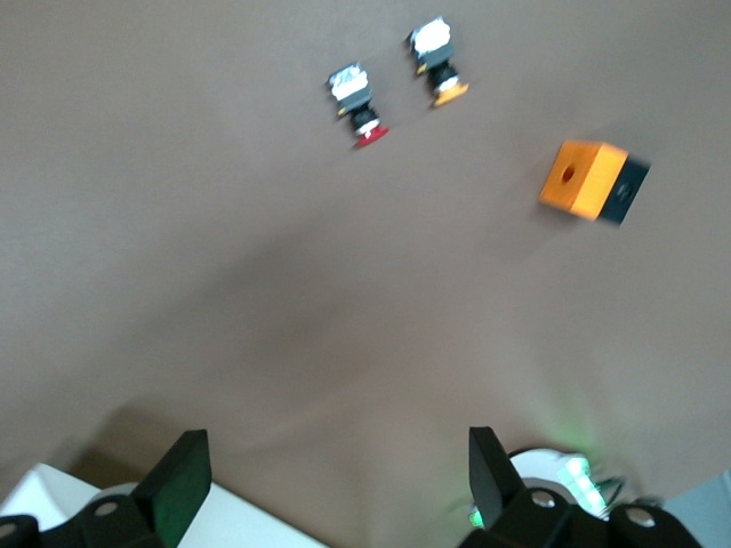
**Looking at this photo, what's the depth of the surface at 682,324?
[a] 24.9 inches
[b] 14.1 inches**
a

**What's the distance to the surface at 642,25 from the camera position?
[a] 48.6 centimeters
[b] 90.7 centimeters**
a

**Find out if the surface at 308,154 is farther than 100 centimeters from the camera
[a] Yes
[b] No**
b

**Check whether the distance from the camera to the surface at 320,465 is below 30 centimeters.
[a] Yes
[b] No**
b

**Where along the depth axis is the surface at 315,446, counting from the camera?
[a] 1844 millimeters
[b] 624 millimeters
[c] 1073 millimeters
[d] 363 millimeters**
b

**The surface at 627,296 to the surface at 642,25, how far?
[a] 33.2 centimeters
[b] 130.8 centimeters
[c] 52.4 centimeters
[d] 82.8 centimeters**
a

